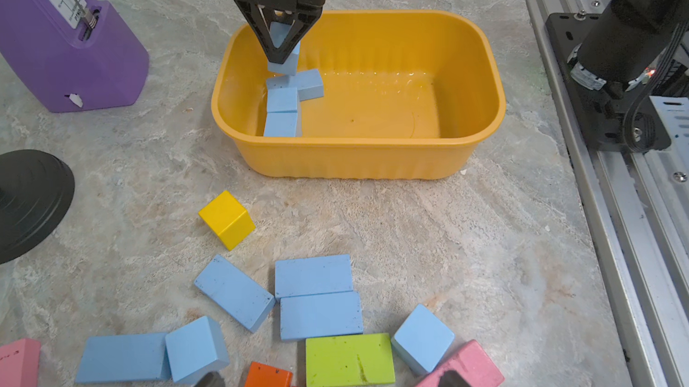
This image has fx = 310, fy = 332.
The breadth of the tub @ (358,144) is about 160 mm.
Relative to the camera, the tub @ (358,144) sits at a depth of 228 mm.
The longest measurement of the tub @ (358,144) is around 234 mm.
